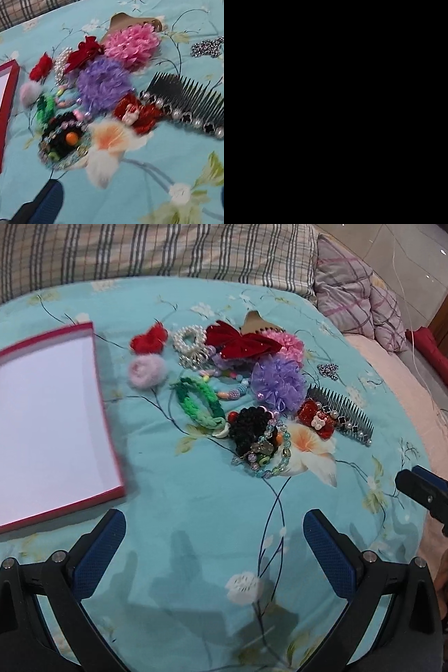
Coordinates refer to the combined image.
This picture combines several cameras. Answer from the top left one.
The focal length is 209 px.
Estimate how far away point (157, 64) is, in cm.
29.7
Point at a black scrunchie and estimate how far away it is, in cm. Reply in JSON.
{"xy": [64, 141], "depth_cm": 23.3}
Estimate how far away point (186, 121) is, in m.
0.214
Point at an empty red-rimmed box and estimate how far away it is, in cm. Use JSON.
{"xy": [2, 125], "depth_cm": 31.6}
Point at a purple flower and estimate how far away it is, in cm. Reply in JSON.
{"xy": [103, 84], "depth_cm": 25.8}
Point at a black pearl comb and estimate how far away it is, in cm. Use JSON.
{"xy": [196, 102], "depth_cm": 22.2}
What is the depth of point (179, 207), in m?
0.162
